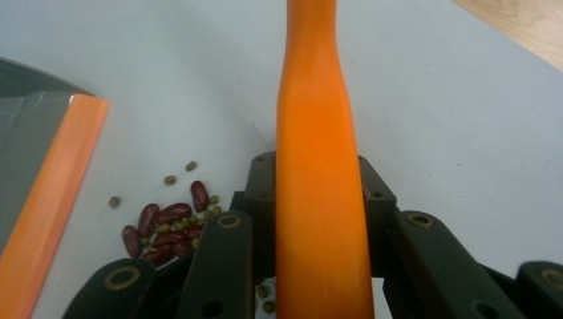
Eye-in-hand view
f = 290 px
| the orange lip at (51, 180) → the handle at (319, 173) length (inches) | 5.1 |
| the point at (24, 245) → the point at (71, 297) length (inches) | 1.2 |
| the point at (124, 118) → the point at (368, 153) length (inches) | 5.2 |
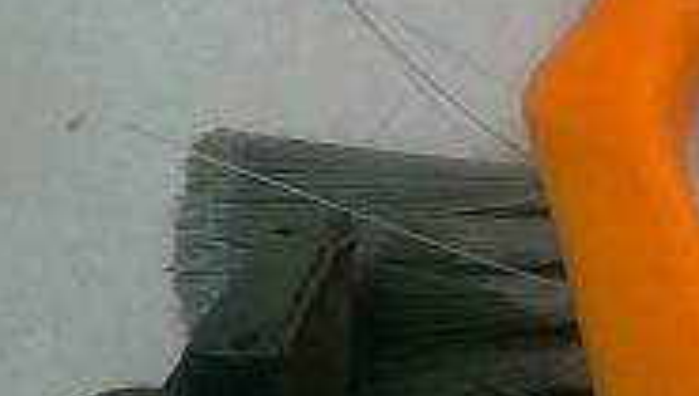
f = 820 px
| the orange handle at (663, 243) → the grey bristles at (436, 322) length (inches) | 1.1 |
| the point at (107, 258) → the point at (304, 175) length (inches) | 1.7 |
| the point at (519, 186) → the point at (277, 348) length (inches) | 1.8 |
